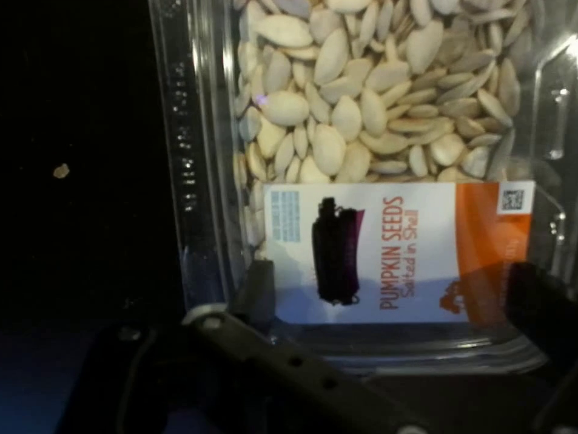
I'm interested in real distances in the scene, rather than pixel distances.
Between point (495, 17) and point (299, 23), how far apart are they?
2.90 inches

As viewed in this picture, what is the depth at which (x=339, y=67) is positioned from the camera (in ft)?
0.557

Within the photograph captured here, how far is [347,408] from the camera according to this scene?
0.076 metres

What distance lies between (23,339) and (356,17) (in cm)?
24.0

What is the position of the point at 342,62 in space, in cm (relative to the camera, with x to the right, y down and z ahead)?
(2.1, -5.9, 17.0)

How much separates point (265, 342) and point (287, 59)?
0.116m

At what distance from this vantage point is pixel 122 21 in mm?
201

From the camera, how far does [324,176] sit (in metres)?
0.185

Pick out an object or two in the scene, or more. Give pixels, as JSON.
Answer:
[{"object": "transparent lid", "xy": [394, 171]}]

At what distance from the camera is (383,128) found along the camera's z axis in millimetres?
179

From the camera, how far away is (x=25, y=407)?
26.6 centimetres

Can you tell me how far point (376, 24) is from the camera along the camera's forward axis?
0.166 m

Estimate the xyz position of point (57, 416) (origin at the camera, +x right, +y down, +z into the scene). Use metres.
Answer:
(-0.136, 0.118, 0.268)

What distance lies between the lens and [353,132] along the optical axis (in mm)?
180

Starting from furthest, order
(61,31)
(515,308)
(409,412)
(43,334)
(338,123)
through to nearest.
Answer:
(43,334) → (61,31) → (338,123) → (515,308) → (409,412)

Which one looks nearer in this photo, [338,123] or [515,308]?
[515,308]

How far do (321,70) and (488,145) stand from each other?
77 mm

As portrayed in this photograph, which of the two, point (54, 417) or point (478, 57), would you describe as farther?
point (54, 417)
